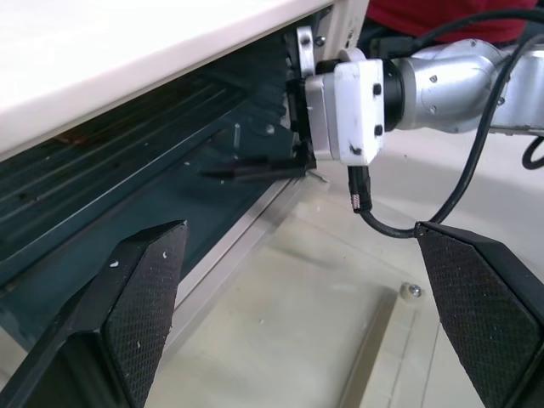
the point at x=384, y=384 range from camera:
21.5 cm
Euclidean distance the point at x=65, y=158 to the point at x=384, y=384:
24.6 cm
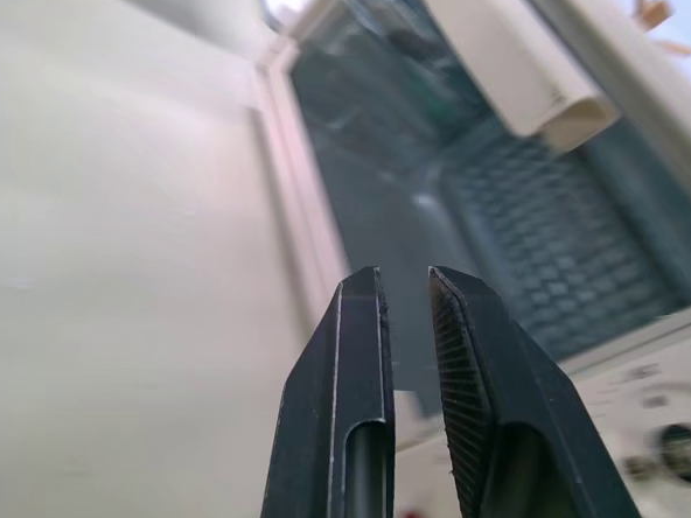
the point at x=292, y=32 range from camera:
31.0 cm
Euclidean distance the point at x=334, y=67 to the point at x=671, y=418:
29.6 cm
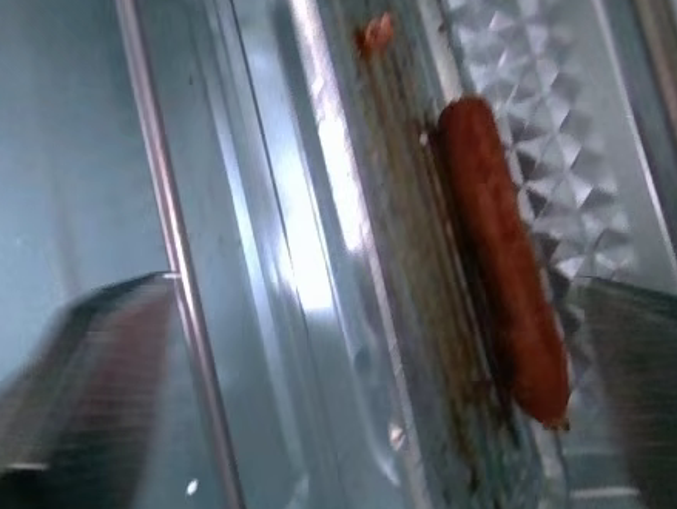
the point at x=74, y=258 range from camera:
20.1 cm
Euclidean distance the point at x=74, y=258 to the point at x=51, y=151:
4.0 cm
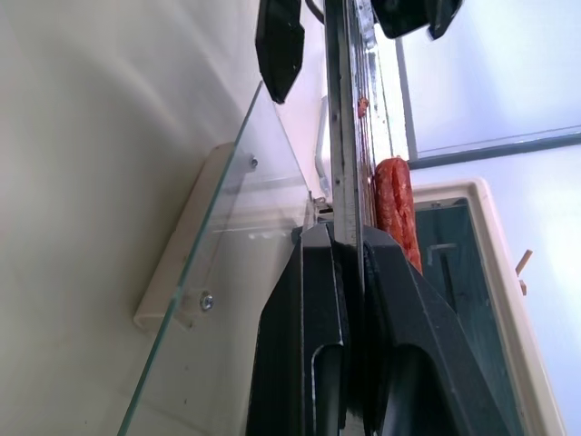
the point at x=125, y=36 range from camera:
20.4 cm
Euclidean distance the point at x=61, y=49 to the point at x=81, y=279:
10.3 cm
